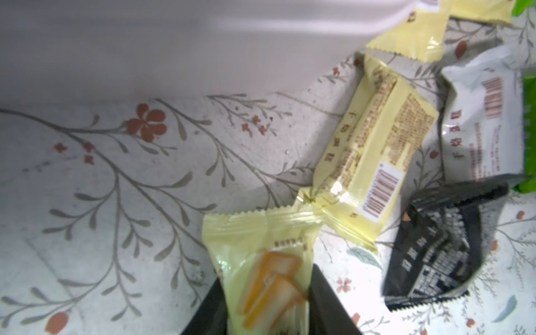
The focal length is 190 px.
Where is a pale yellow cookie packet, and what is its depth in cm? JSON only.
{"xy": [389, 117], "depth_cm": 8.9}
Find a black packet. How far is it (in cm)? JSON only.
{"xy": [442, 247], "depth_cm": 9.6}
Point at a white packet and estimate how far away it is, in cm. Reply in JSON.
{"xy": [483, 115], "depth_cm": 10.4}
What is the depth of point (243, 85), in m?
0.08
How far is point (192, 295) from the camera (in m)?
0.09
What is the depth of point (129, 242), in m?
0.08
